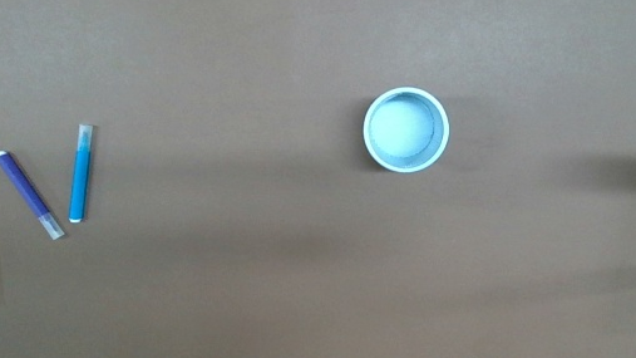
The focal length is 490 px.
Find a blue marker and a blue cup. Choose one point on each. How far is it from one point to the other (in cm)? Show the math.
Blue marker: at (79, 172), depth ≈ 62.6 cm
Blue cup: at (405, 130), depth ≈ 59.9 cm
Offset in the image plane ≈ 42.4 cm
Depth offset = 62.6 - 59.9 = 2.7 cm
Total distance = √(offset in the image plane² + depth offset²) = √(42.4² + 2.7²) = 42.5 cm
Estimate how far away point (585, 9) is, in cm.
57.1
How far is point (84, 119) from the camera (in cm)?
62.0
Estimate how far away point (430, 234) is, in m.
0.635
